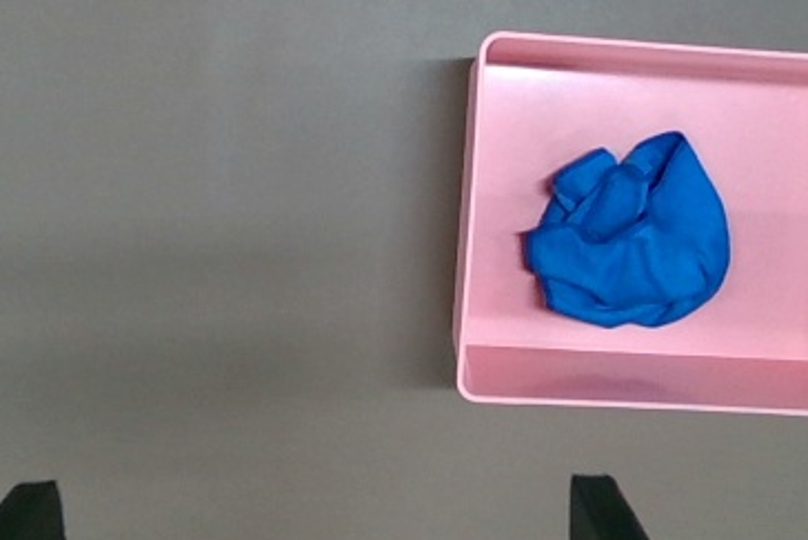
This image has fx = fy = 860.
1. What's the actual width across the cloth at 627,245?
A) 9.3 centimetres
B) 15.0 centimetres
B
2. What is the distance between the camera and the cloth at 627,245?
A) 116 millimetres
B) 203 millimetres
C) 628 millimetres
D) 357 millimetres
C
